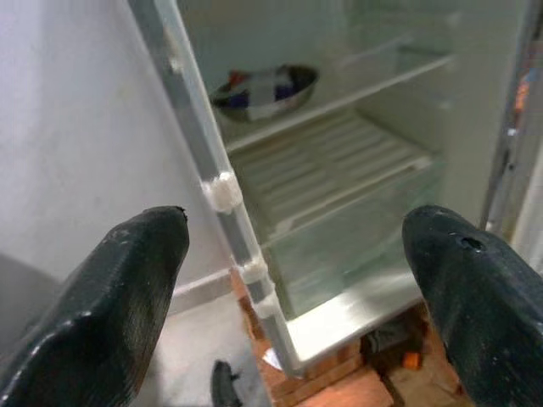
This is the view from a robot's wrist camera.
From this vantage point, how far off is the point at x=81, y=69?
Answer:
62.1 cm
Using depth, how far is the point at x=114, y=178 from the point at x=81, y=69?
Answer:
22.7 cm
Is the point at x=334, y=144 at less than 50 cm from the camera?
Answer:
no
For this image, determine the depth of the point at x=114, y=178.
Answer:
74.4 cm
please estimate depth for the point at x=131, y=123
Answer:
69.9 cm
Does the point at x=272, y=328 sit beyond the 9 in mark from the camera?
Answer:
yes
